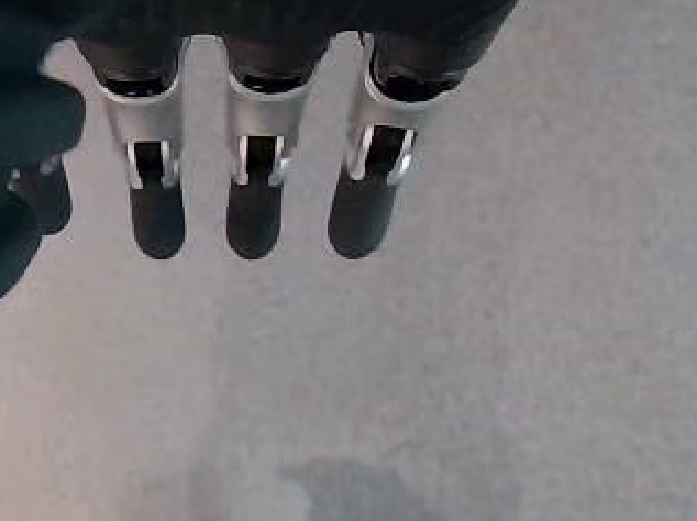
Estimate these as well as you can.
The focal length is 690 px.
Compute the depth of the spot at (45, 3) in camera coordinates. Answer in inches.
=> Its depth is about 2.5 in.
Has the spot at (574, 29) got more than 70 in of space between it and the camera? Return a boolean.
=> false
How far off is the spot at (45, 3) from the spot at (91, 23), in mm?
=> It comes to 9 mm.
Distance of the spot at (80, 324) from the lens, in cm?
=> The camera is 65.5 cm from the spot at (80, 324).
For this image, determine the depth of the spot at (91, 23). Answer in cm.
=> 7.3 cm from the camera.
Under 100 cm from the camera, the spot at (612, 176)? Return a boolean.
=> true
